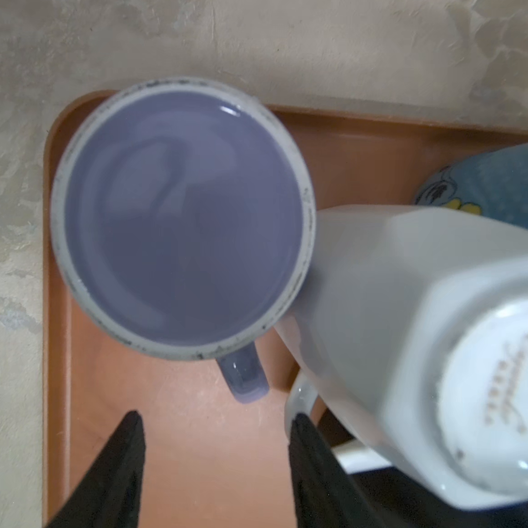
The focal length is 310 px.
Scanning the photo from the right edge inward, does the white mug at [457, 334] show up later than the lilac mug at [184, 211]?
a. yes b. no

b.

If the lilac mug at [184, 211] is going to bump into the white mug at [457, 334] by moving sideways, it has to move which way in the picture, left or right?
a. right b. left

a.

